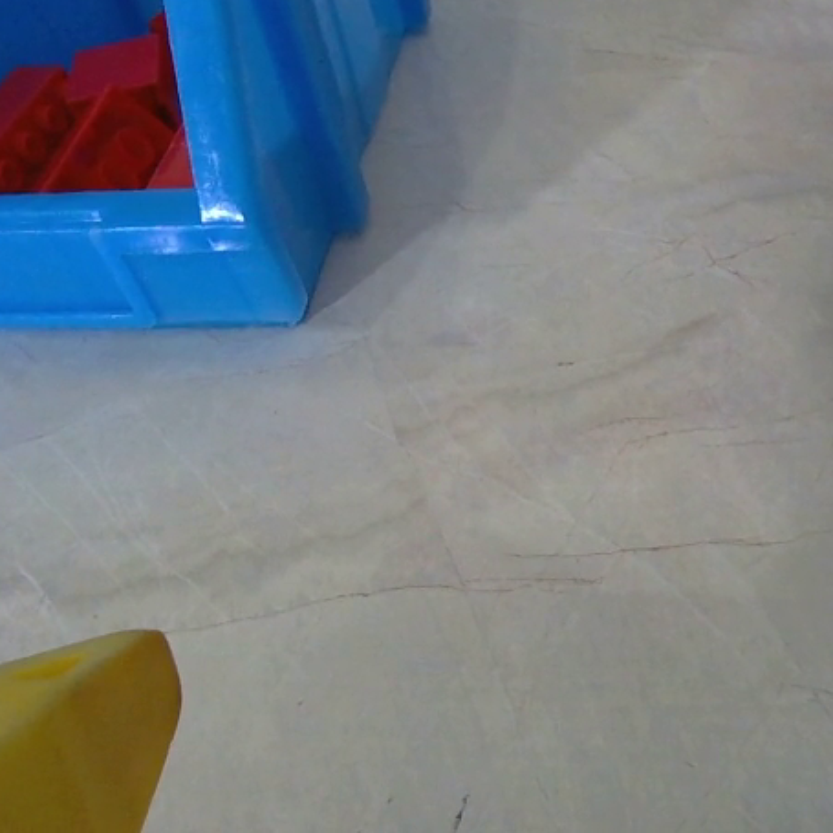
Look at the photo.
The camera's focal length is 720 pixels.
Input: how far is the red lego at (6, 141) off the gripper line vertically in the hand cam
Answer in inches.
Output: 1.7 inches up
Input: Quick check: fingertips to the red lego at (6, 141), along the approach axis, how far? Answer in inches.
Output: 7.3 inches
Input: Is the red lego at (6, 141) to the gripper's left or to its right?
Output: Left
